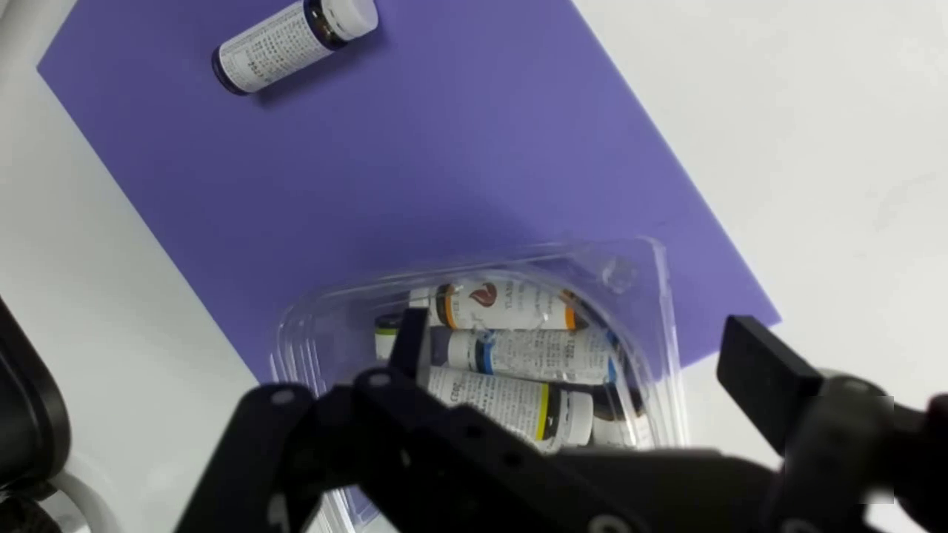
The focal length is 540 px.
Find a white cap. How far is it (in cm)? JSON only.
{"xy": [357, 27], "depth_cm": 22.9}
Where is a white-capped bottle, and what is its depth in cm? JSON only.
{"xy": [472, 304], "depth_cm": 23.6}
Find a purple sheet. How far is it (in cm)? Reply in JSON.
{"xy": [459, 139], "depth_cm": 24.8}
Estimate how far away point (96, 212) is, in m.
0.34
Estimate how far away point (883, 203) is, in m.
0.20
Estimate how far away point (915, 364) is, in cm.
21.1
